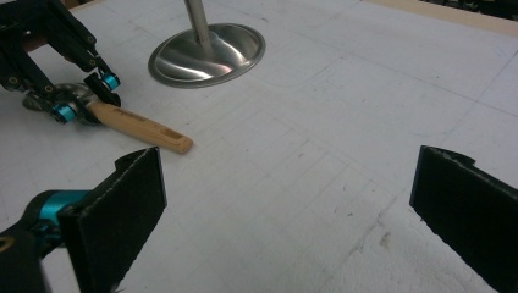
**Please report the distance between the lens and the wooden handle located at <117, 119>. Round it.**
24 centimetres

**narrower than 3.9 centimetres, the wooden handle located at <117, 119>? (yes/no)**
yes

